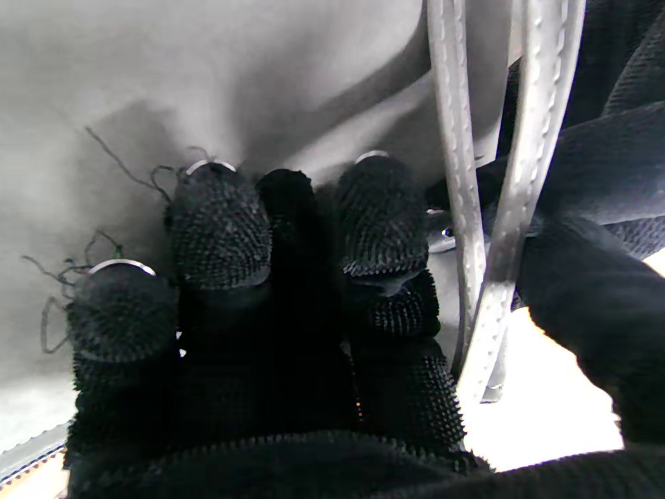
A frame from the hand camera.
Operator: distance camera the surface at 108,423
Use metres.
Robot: I'd say 0.076 metres.
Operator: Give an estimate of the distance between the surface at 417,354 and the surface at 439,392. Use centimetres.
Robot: Estimated: 1.0 centimetres.
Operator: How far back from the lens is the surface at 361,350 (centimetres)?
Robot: 9.8 centimetres or so.
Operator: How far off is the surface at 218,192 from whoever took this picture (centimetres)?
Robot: About 7.6 centimetres.
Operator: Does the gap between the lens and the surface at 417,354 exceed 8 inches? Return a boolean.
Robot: false
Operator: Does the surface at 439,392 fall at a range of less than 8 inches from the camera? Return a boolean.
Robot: true
